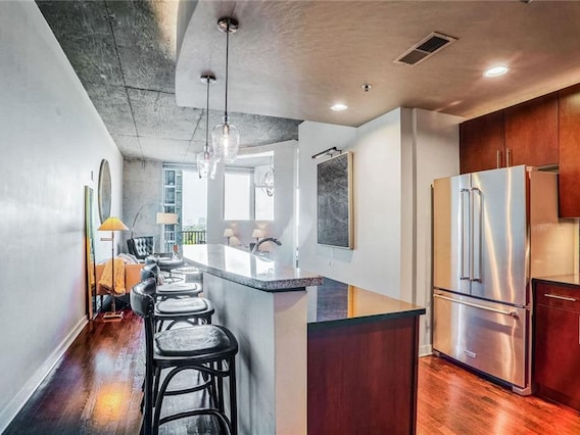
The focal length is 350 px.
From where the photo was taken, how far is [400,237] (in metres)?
3.42

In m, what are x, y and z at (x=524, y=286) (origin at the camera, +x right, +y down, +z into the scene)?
(1.82, 0.53, 2.73)

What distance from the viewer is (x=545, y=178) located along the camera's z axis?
9.23ft

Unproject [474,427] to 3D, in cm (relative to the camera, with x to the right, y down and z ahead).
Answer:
(118, 135, 225)

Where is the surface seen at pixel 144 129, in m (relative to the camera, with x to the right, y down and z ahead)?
(-2.56, -1.55, 6.08)

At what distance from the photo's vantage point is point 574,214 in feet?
9.09

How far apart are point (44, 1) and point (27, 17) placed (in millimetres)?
179

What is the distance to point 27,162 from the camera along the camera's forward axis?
2568mm

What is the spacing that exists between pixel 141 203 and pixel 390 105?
7.54m

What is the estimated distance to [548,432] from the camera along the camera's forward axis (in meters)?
2.22

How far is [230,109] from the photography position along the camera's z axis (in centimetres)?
354

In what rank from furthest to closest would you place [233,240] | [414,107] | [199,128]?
[233,240] → [199,128] → [414,107]

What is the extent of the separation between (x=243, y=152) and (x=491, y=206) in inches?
233

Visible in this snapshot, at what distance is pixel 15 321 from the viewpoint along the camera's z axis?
2.38m

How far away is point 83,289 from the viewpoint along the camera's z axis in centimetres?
439

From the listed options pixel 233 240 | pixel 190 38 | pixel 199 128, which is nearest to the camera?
pixel 190 38

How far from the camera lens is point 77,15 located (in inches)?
107

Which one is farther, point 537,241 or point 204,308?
point 537,241

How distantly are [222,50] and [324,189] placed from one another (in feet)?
8.91

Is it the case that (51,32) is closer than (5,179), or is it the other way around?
(5,179)

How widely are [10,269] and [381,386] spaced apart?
2424 mm

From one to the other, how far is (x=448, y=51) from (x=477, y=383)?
2598 mm

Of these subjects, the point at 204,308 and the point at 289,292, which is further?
the point at 204,308
